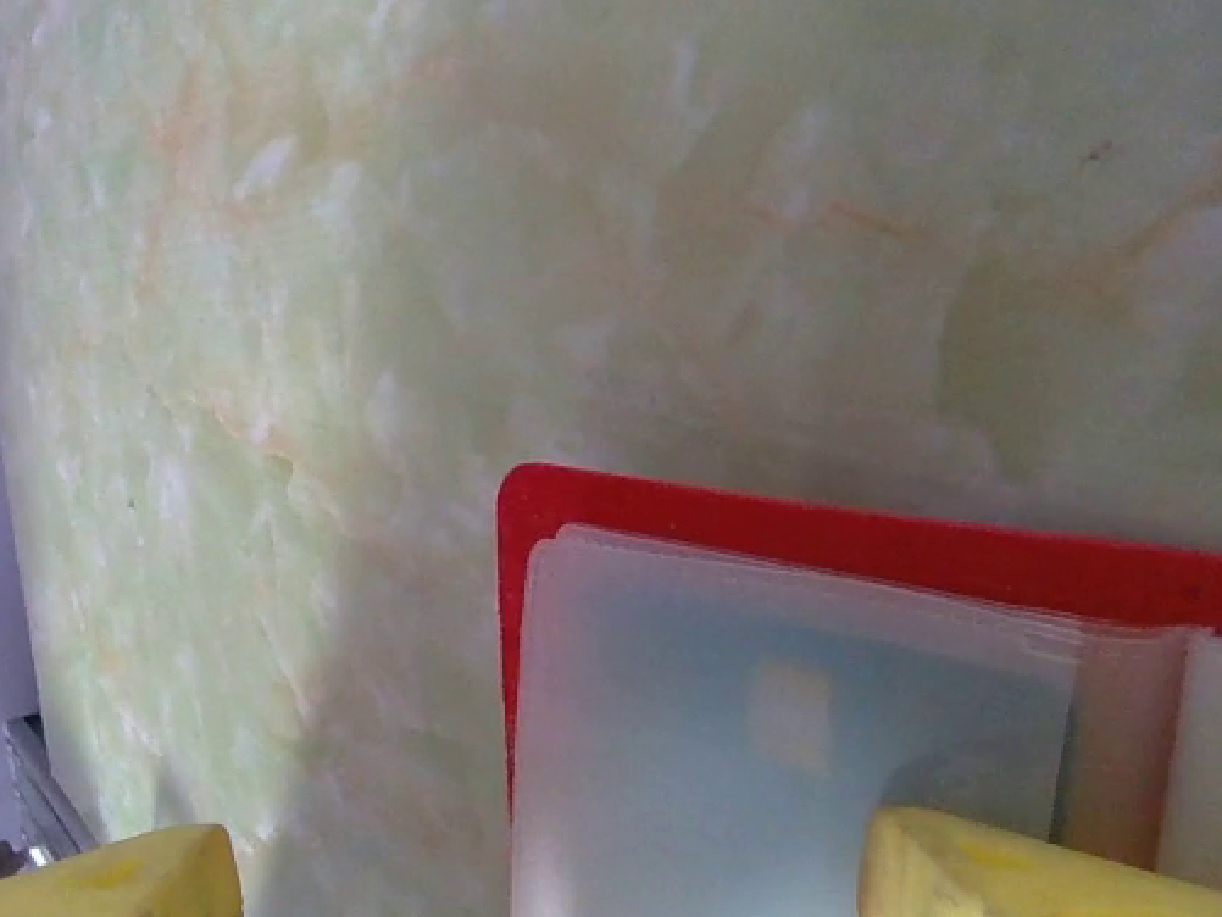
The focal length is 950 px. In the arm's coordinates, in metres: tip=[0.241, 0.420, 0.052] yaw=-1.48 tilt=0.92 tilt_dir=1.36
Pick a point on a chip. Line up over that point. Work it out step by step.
Chip: pixel (793, 713)
Going straight down, the gripper lands at: (713, 784)
Gap right in the picture ≈ 0.009 m
Gap up in the picture ≈ 0.011 m
Picture right, in the arm's axes = (cos(yaw), sin(yaw)) = (cos(-1.48), sin(-1.48)) = (0.091, -0.996)
Picture up, in the arm's axes = (-sin(yaw), cos(yaw)) = (0.996, 0.091)
Move = gap right · picture right + gap up · picture up = 0.009 · (0.091, -0.996) + 0.011 · (0.996, 0.091) = (0.012, -0.008) m
Goal = tip + move = (0.241, 0.420) + (0.012, -0.008) = (0.253, 0.412) m
Distance to move = √(0.012² + (-0.008)²) = 0.014 m
Lined up already (within 0.02 m)? 0.014 < 0.02, so yes
